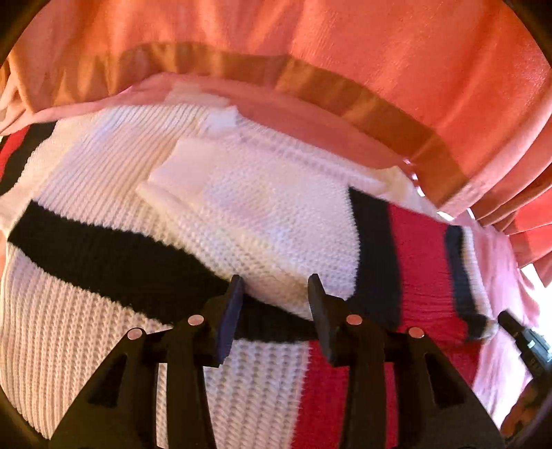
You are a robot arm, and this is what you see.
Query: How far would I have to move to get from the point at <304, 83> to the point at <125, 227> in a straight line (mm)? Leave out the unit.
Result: 232
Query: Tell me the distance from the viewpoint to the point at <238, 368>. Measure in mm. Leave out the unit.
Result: 96
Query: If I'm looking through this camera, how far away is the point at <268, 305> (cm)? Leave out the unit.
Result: 11.8
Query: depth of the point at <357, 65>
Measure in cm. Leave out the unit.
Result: 16.9
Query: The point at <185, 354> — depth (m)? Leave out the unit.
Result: 0.058
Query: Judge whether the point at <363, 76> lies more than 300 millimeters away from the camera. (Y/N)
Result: N.
